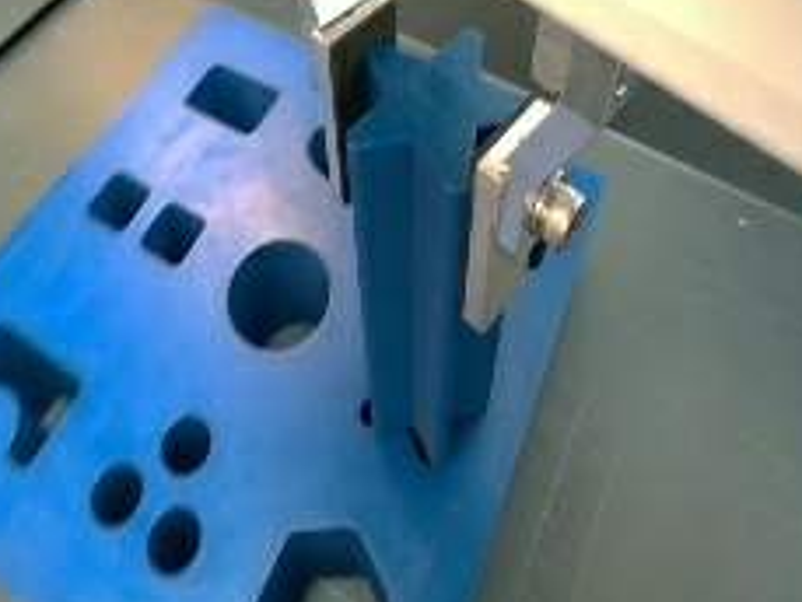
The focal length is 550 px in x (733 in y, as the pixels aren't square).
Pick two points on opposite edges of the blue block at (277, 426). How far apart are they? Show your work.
True size ≈ 22.6 cm
Edge pixels: (6, 246), (481, 563)
Apparent size = sqrt((481 - 6)^2 + (563 - 246)^2) = 571 px
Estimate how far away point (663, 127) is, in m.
0.319
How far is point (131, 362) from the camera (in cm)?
21.6
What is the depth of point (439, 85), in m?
0.126
